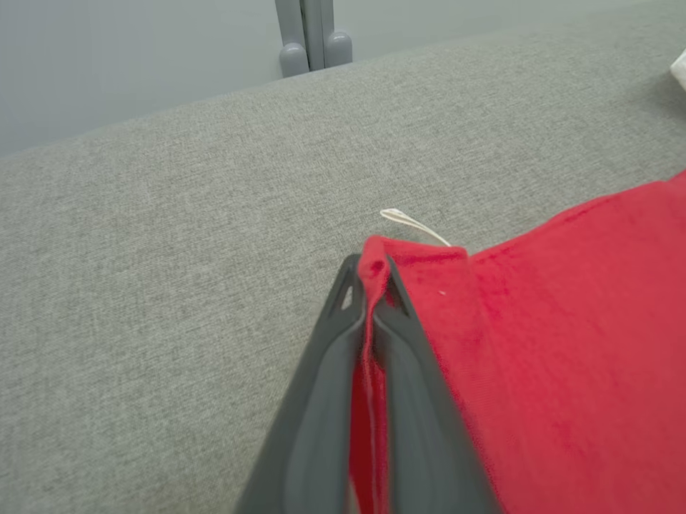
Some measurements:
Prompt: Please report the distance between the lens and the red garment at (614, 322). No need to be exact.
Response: Its depth is about 13 centimetres.

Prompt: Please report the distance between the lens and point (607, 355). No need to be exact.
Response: Its depth is about 12 centimetres.

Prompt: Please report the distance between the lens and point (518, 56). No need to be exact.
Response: Its depth is about 22 centimetres.

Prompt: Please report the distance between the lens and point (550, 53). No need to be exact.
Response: Its depth is about 22 centimetres.

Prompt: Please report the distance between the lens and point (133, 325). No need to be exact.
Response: Its depth is about 14 centimetres.

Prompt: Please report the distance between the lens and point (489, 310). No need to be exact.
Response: Its depth is about 13 centimetres.

